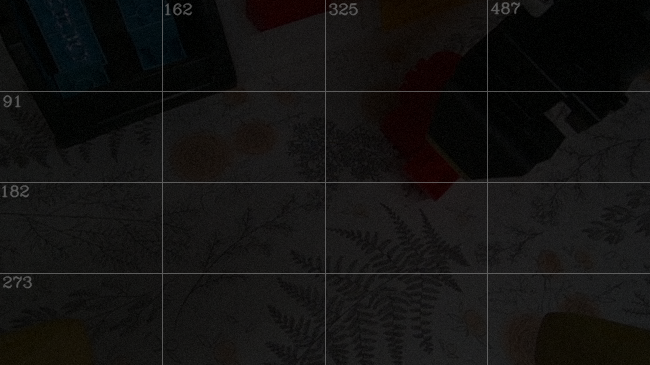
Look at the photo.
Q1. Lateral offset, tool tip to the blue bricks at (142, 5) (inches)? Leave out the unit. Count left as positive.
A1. +4.4

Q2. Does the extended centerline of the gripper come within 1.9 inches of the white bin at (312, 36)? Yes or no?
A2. Yes.

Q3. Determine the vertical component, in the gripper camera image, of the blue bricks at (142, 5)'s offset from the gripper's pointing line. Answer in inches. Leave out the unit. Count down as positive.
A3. -1.6

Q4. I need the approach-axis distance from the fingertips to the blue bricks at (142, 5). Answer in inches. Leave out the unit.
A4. 9.9

